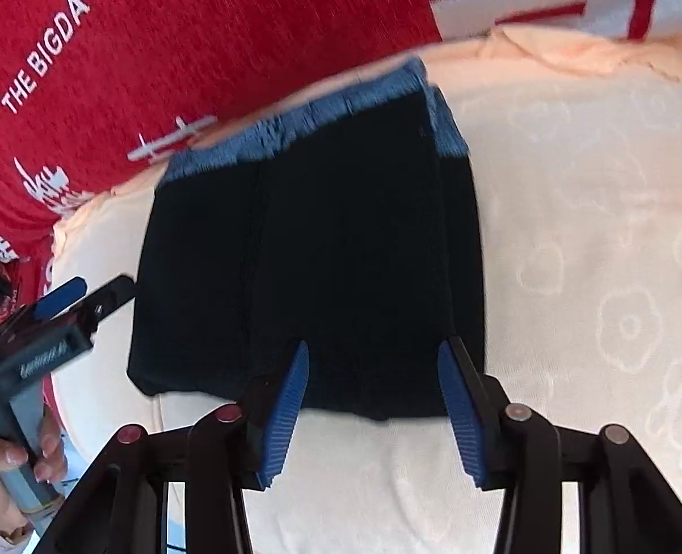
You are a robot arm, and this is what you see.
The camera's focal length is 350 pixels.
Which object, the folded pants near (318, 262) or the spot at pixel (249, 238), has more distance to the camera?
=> the spot at pixel (249, 238)
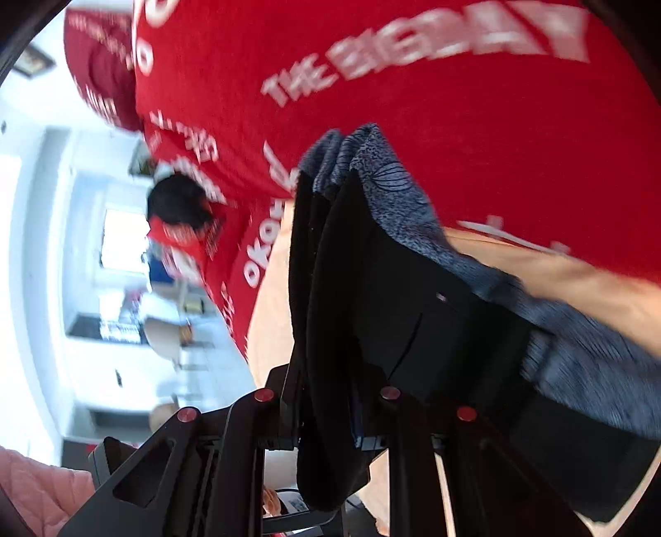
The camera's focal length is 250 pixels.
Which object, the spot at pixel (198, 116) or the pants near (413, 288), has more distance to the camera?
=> the spot at pixel (198, 116)
